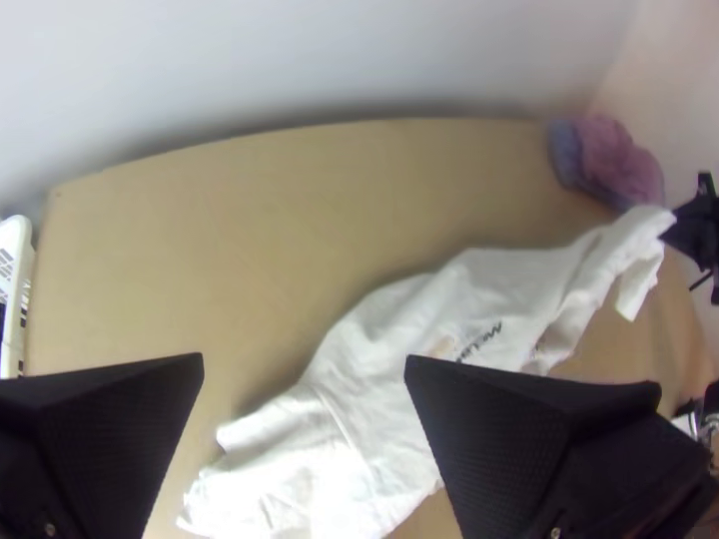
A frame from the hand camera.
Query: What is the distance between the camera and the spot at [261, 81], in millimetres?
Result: Approx. 587 millimetres.
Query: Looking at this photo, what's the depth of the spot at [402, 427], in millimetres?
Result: Approx. 260 millimetres.
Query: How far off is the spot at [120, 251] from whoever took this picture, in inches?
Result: Approx. 14 inches.
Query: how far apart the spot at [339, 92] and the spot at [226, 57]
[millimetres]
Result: Approx. 250 millimetres.
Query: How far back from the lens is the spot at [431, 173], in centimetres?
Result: Approx. 50 centimetres.
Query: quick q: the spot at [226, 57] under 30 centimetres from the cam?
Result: No.
